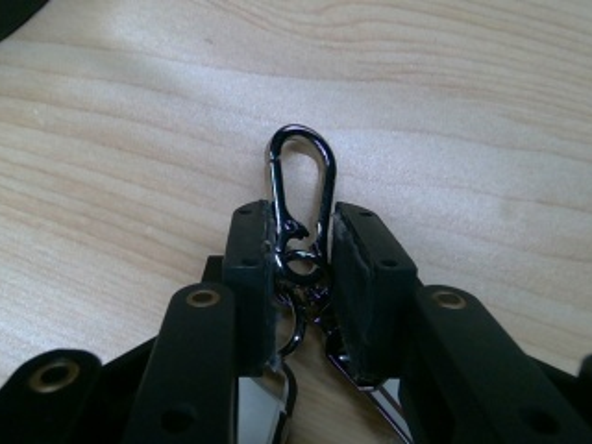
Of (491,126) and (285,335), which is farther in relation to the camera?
(491,126)

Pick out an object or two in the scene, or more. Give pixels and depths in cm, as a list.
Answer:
- metal clip [300,198]: 11.5 cm

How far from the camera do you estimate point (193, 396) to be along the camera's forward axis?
50 millimetres

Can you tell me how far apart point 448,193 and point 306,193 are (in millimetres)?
42

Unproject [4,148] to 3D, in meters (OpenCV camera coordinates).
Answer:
(-0.086, -0.022, 0.113)

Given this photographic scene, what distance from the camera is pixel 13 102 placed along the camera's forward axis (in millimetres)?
115

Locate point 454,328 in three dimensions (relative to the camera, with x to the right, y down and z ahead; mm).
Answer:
(25, 17, 65)

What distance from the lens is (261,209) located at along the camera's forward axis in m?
0.092

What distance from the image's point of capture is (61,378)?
5.6 centimetres

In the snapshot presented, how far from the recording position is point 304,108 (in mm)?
122

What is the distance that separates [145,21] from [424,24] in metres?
0.089

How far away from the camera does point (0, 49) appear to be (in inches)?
4.64

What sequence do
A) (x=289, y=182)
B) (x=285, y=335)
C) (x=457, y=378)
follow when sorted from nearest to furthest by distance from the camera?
(x=457, y=378)
(x=285, y=335)
(x=289, y=182)

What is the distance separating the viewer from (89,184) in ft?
0.371

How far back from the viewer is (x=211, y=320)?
0.063 m

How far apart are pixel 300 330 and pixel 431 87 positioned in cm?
8.5

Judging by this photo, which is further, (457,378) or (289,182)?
(289,182)

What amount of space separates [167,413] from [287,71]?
0.342 feet
